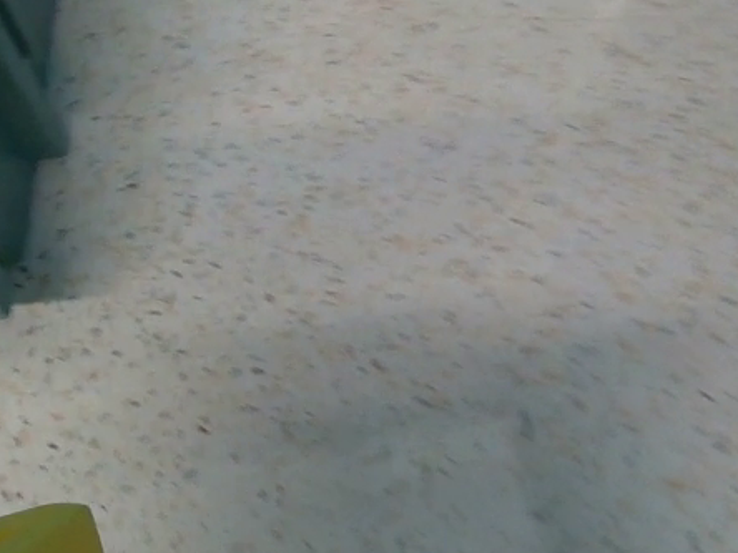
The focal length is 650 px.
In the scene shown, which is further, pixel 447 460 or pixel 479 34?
pixel 479 34

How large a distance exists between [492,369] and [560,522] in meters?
0.047

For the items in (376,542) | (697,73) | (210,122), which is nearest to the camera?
(376,542)

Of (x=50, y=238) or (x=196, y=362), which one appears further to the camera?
(x=50, y=238)

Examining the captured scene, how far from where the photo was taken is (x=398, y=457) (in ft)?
0.596

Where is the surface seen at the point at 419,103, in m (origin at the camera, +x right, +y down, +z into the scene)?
(0.020, -0.066, 0.250)

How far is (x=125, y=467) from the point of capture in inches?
7.07

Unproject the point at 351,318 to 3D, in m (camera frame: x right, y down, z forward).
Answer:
(-0.005, 0.013, 0.204)

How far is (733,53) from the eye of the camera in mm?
270

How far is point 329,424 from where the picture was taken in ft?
0.611

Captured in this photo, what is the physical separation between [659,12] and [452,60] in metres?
0.101

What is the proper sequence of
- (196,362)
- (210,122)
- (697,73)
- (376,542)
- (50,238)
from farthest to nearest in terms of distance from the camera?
(697,73) > (210,122) > (50,238) > (196,362) > (376,542)

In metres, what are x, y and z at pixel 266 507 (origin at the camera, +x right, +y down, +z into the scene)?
(-0.027, 0.062, 0.174)

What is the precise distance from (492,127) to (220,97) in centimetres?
10.3

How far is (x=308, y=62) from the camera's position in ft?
0.851

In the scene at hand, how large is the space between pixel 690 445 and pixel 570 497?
41 millimetres

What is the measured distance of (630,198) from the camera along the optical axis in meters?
0.229

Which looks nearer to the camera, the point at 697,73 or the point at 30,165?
the point at 30,165

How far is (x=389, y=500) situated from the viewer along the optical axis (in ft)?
0.576

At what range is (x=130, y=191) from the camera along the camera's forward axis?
0.226 metres

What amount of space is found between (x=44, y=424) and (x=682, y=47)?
27.7 cm

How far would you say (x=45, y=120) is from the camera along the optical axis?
21.3cm

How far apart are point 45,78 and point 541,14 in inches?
7.86
